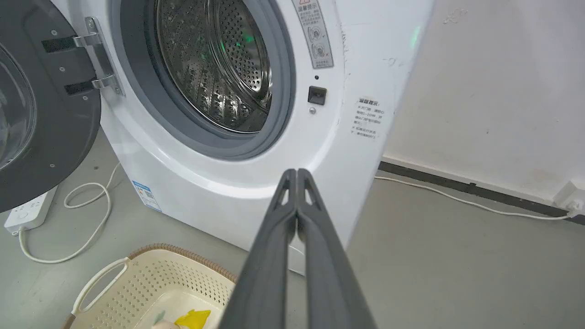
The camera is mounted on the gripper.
Input: What is the Euclidean distance between the spot at pixel column 472, row 289 and the spot at pixel column 467, row 168?
Options: 28.3 in | 15.7 in
Output: 15.7 in
Input: Could you estimate how far the spot at pixel column 472, row 289 is from the camera?
Options: 10.6 in | 21.9 in
Output: 21.9 in
Input: I need to know which is nearer the camera, the spot at pixel column 521, row 15 or the spot at pixel column 388, row 207.
Options: the spot at pixel column 521, row 15 | the spot at pixel column 388, row 207
Output: the spot at pixel column 521, row 15
Input: Tell me the distance between the camera and the spot at pixel column 439, row 128.
Options: 12.8 in | 19.2 in | 28.9 in
Output: 28.9 in
Input: Tell me the distance from the viewpoint to the spot at pixel column 394, row 198.
Options: 18.4 in | 6.3 in | 10.8 in | 31.5 in
Output: 31.5 in
